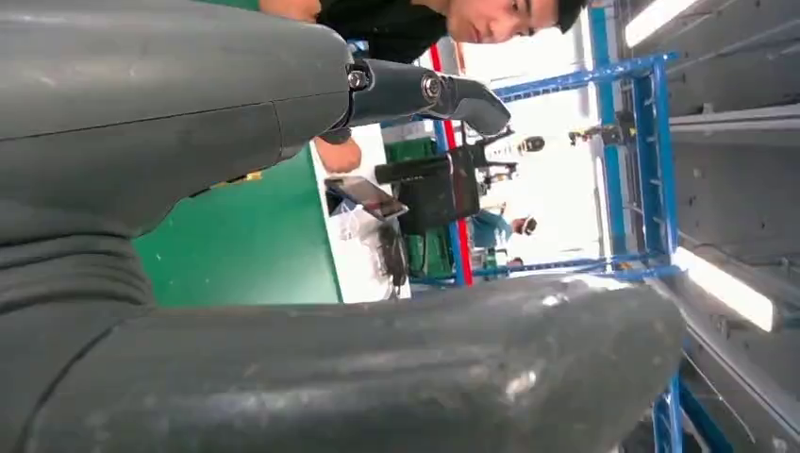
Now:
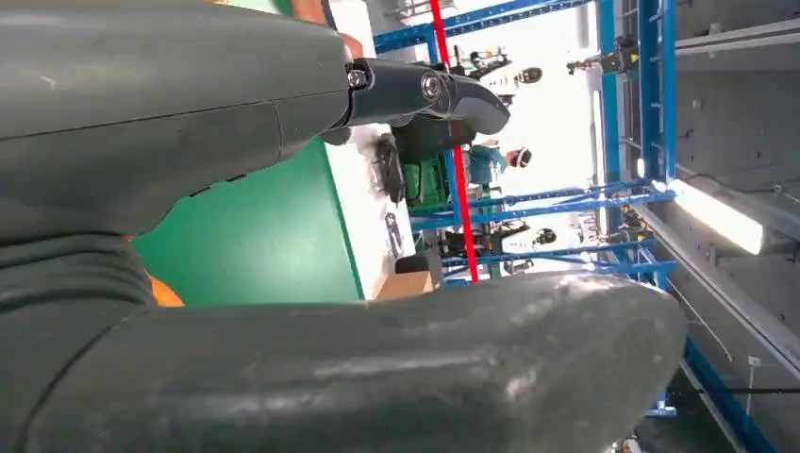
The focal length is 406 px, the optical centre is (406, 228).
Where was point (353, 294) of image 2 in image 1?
hidden
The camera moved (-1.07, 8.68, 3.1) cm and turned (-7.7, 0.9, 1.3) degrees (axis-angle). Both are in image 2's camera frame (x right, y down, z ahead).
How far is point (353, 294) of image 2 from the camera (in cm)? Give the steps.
In image 1: hidden, so can't triangulate
Estimated depth ~ 89.2 cm
